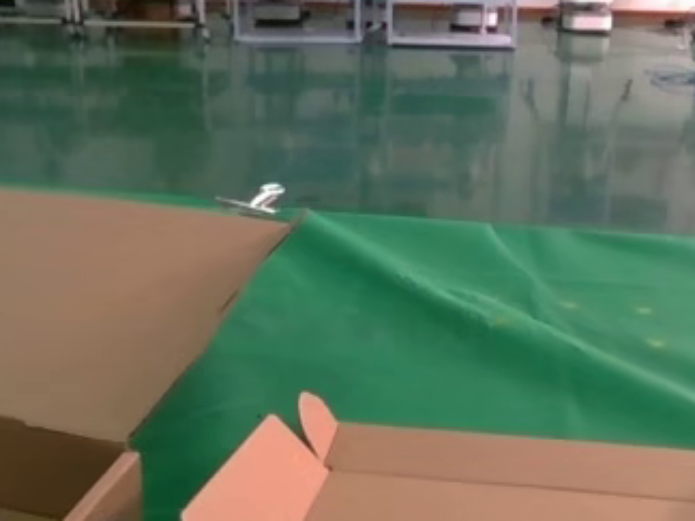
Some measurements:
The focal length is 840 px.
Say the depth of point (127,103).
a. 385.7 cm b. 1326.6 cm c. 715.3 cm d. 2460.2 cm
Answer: a. 385.7 cm
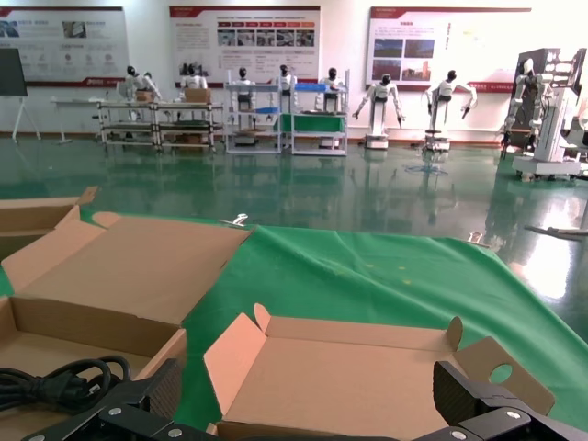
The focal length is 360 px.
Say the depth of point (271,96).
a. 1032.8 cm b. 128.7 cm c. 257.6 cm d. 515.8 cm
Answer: d. 515.8 cm
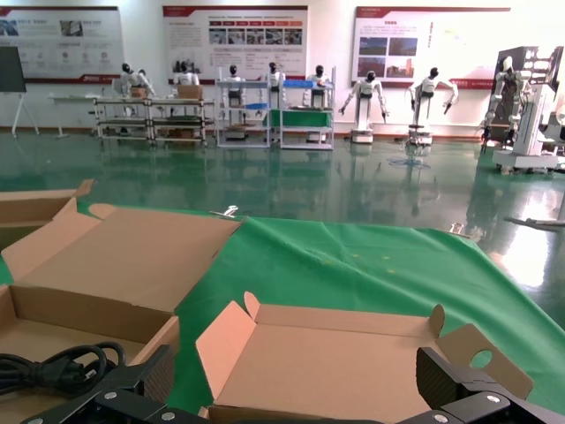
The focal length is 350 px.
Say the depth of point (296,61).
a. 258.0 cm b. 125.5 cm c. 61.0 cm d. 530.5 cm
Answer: d. 530.5 cm
